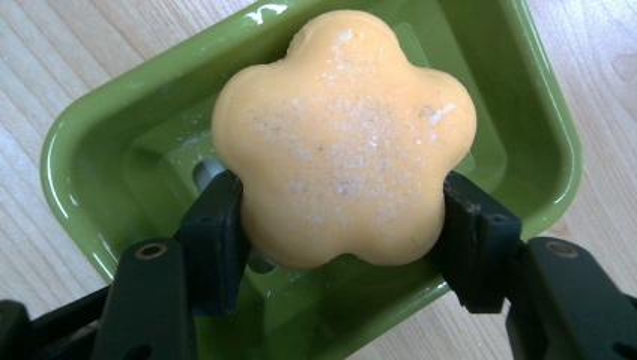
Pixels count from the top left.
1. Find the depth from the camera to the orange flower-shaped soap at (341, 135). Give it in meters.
0.062 m.
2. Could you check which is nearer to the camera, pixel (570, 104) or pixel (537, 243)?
Pixel (537, 243).
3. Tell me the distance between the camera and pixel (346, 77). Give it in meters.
0.061 m.
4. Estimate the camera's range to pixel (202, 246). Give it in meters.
0.062 m.
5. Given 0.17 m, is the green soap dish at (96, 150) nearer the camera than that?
Yes.
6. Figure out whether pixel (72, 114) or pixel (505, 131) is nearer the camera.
Pixel (72, 114).
